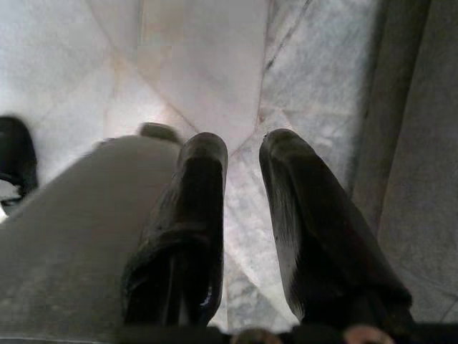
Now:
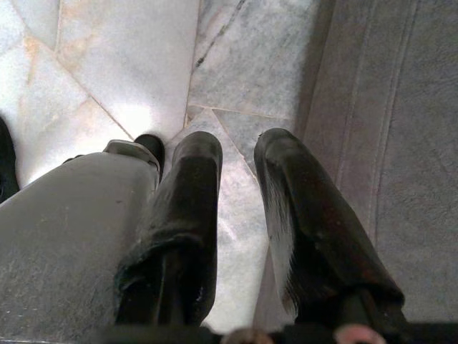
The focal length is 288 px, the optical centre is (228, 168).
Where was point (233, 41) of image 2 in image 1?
[300, 42]
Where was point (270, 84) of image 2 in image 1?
[334, 82]
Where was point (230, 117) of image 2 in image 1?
[298, 117]
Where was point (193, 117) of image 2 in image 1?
[265, 118]
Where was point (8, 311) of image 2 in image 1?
moved
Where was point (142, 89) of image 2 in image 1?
[217, 95]
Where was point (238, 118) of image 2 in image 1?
[306, 117]
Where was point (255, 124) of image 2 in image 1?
[321, 121]
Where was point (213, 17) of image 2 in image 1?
[279, 21]
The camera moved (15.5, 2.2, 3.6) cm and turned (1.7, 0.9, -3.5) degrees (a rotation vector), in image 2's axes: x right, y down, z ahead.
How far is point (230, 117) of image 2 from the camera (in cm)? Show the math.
In image 1: (298, 117)
Lens distortion: small
With the camera's turn undone = (298, 117) rotated by (-1.7, -0.9, 3.5) degrees = (296, 130)
Parallax in x = 296 − 230 = 66 px
Pixels from centre = 296 − 228 = 68 px
Depth = (focal length × move right − pixels from centre × move ahead) / parallax = (288 × 15.5 − 68 × 3.6) / 66 = (4464 − 244.8) / 66 = 4219.2 / 66 = 63.9 cm
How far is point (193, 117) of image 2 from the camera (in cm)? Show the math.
In image 1: (265, 118)
Lens distortion: small
With the camera's turn undone = (265, 118) rotated by (-1.7, -0.9, 3.5) degrees = (263, 129)
Parallax in x = 263 − 193 = 70 px
Pixels from centre = 263 − 228 = 35 px
Depth = (focal length × move right − pixels from centre × move ahead) / parallax = (288 × 15.5 − 35 × 3.6) / 70 = (4464 − 126) / 70 = 4338 / 70 = 62.0 cm
